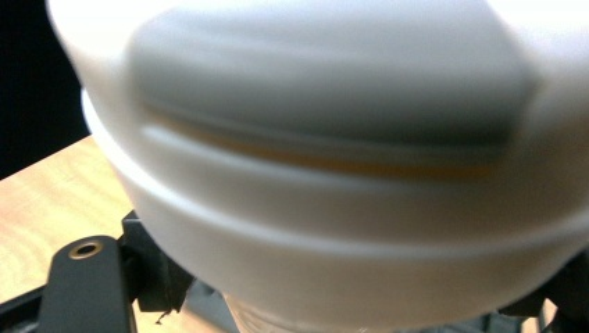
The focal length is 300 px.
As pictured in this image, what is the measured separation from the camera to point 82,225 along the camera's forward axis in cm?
32.7

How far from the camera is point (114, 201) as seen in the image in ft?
1.17

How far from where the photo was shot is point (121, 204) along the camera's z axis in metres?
0.35

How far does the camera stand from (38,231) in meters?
0.33

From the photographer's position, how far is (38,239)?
31.9 cm

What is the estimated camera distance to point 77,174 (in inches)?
15.90

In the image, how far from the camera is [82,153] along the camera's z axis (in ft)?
1.46
